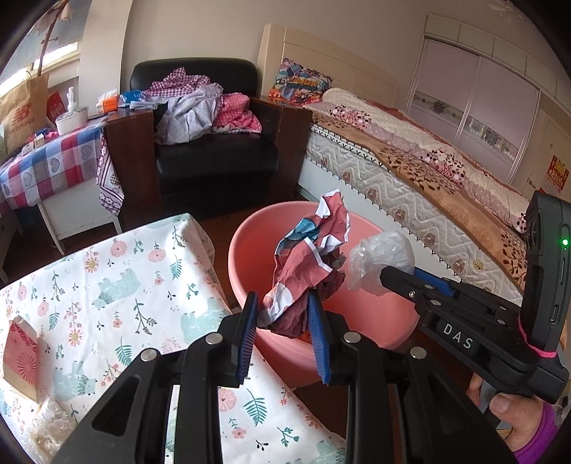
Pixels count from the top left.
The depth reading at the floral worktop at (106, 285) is 7.5 inches.
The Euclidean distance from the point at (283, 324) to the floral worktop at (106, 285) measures 8.6 inches.
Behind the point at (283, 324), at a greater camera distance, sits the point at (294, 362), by 2.8 inches.
